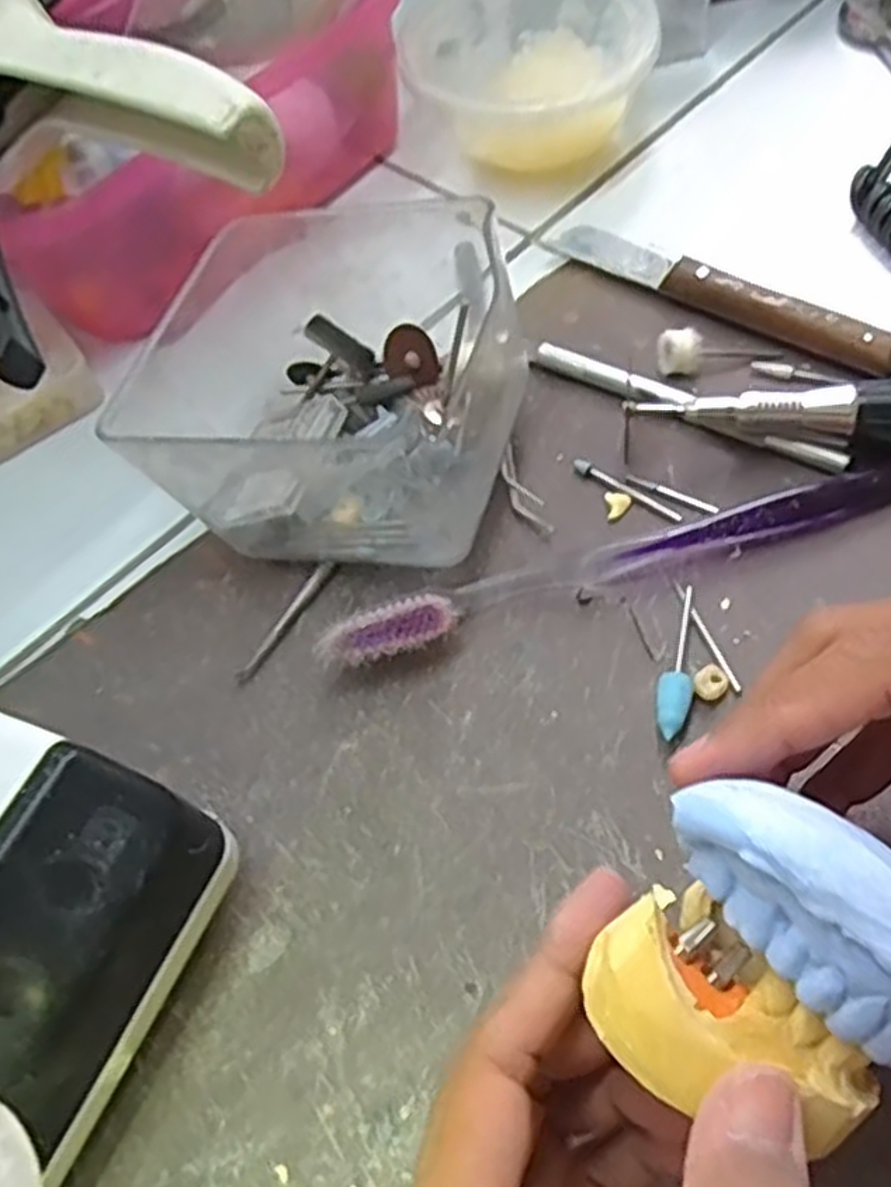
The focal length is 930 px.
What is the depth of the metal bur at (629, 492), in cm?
30.3
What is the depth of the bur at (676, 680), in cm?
26.9
